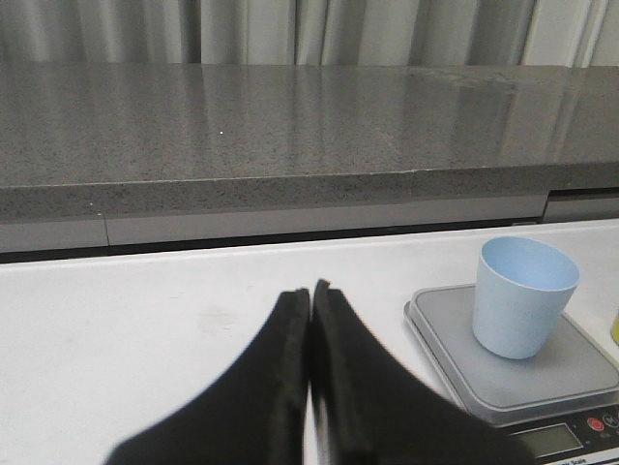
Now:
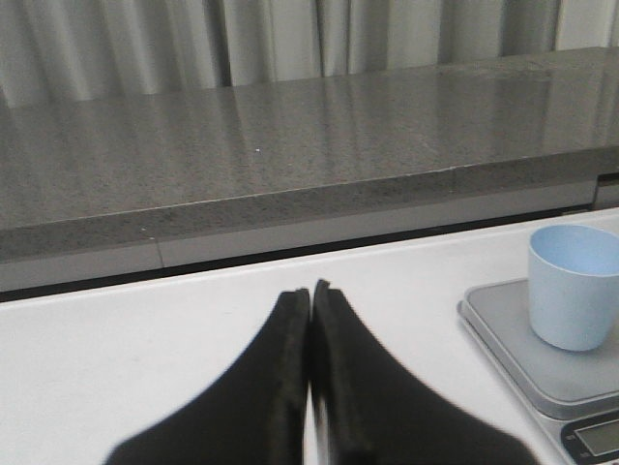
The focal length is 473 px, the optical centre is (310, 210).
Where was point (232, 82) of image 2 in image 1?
[201, 60]
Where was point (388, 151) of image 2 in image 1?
[352, 147]
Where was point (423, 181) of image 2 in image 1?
[383, 181]
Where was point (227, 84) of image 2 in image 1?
[196, 61]
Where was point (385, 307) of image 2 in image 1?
hidden
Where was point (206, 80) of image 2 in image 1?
[174, 55]
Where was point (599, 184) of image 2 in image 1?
[549, 199]
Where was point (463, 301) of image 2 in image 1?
[411, 302]
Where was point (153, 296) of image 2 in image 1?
[96, 274]
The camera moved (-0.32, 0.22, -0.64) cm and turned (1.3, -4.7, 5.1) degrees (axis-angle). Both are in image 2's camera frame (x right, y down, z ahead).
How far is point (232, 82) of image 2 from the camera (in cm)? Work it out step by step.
Same point in image 1: (201, 60)
Lens distortion: small
With the camera's turn undone = (201, 60) rotated by (-1.3, 4.7, -5.1) degrees = (230, 82)
Disparity in x = 230 - 232 = -2 px, too small to triangulate
Depth by eye ~ 110.2 cm
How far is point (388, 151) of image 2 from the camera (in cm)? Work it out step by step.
Same point in image 1: (352, 147)
Lens distortion: small
With the camera's turn undone = (352, 147) rotated by (-1.3, 4.7, -5.1) degrees = (386, 152)
Disparity in x = 386 - 388 = -2 px, too small to triangulate
Depth by eye ~ 65.4 cm
